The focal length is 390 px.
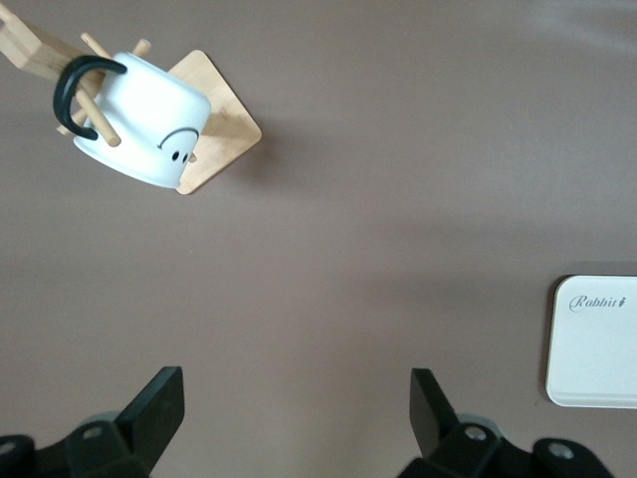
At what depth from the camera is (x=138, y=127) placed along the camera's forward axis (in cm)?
30.1

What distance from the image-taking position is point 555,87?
0.573 m

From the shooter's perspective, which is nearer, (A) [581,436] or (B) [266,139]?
(B) [266,139]

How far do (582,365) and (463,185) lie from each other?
35.9 centimetres

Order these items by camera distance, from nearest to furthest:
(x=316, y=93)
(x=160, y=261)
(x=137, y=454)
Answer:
(x=137, y=454)
(x=316, y=93)
(x=160, y=261)

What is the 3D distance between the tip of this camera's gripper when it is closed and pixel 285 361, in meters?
0.500

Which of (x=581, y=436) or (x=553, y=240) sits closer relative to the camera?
(x=553, y=240)

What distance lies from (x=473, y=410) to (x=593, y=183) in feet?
1.355

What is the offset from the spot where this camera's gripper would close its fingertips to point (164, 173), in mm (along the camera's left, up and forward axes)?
(122, 121, 160)

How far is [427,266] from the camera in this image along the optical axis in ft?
2.017

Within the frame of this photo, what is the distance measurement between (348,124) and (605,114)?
38.7 cm

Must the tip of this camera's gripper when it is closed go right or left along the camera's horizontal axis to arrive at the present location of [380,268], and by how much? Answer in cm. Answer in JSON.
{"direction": "right", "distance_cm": 10.5}

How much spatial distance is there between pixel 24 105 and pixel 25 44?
42.5cm

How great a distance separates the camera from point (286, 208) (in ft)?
1.994

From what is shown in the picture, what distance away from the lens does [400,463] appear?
662mm

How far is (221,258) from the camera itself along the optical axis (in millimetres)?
621

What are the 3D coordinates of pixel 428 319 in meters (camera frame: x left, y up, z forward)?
(-0.174, -0.123, 0.626)

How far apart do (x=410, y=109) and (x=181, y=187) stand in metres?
0.371

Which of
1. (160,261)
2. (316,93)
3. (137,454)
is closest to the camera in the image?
(137,454)

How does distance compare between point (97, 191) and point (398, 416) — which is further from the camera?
point (398, 416)

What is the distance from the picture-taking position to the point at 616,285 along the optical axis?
1.999ft

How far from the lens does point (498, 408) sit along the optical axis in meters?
0.644

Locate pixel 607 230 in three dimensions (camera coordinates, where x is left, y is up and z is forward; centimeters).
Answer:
(-44.9, 2.0, 60.1)

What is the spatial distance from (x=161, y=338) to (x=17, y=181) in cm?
33.9

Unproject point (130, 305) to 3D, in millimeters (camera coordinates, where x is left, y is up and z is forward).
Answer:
(316, -103, 635)

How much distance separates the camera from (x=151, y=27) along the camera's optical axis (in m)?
0.576

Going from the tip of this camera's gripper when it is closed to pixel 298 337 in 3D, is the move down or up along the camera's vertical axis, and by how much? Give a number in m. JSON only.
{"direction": "down", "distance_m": 0.092}
